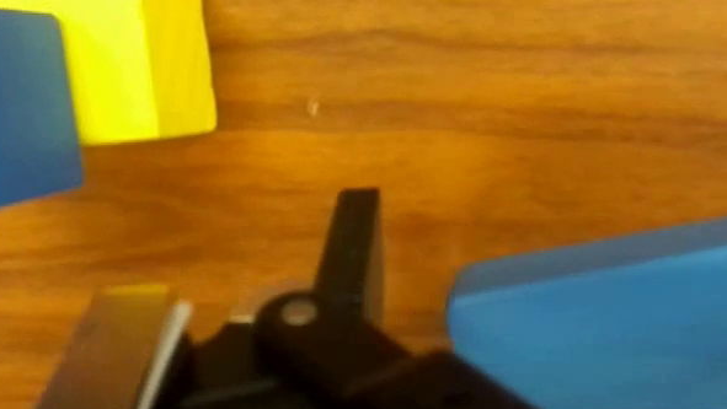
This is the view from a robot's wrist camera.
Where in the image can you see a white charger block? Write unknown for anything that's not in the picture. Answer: unknown
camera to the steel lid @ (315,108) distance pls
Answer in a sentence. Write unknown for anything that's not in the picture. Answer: unknown
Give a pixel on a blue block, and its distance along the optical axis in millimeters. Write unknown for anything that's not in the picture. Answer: (647,326), 146 millimeters
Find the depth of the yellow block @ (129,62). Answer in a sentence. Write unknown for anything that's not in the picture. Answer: The image puts the yellow block @ (129,62) at a depth of 159 millimeters.
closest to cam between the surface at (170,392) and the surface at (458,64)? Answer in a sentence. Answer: Measured from the camera, the closer of the surface at (170,392) and the surface at (458,64) is the surface at (170,392).
